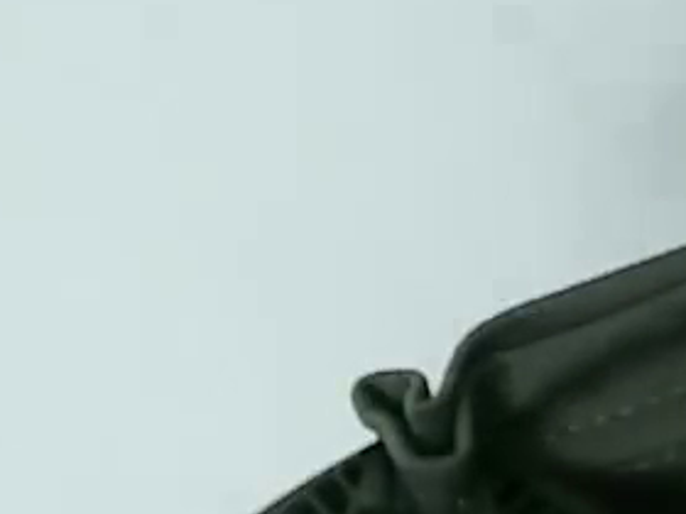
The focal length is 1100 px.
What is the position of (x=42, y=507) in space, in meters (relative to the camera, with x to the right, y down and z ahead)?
(-0.095, 0.081, 0.370)

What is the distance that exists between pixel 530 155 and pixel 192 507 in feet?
0.531

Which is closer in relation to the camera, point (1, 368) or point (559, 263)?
point (559, 263)

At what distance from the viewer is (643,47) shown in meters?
0.293

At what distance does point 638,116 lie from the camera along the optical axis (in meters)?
0.302

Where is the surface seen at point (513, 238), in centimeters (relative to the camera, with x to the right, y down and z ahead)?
(4.9, -0.5, 31.7)

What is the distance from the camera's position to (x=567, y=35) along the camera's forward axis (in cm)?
29.2

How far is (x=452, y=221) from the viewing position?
12.44 inches

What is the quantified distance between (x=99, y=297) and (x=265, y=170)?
6.5 cm

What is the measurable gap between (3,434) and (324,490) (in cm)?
26.0

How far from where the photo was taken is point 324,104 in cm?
30.7

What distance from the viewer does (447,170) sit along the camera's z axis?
0.309 meters

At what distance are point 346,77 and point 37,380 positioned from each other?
135mm

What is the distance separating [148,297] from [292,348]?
0.145 ft

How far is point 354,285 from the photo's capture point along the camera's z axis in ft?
1.070

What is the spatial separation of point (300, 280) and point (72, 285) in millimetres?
67

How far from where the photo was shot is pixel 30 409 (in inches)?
13.94

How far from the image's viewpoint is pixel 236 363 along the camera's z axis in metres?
0.340

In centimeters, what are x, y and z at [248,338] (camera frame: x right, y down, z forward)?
(-2.8, 2.5, 33.5)
